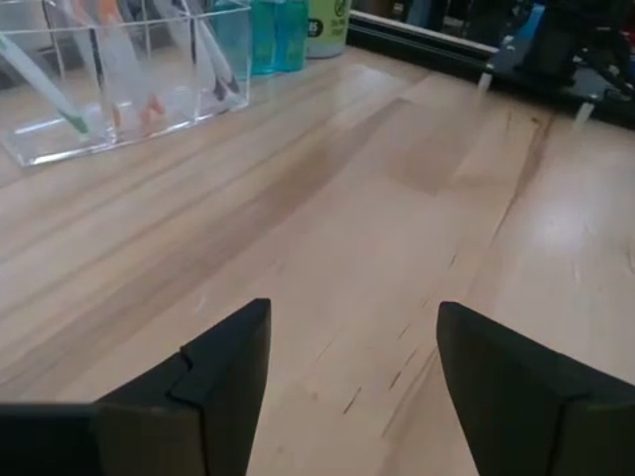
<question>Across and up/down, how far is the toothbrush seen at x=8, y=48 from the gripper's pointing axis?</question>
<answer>left by 19.3 centimetres / up by 7.8 centimetres</answer>
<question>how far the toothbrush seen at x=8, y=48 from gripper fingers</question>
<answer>roughly 27.5 centimetres</answer>
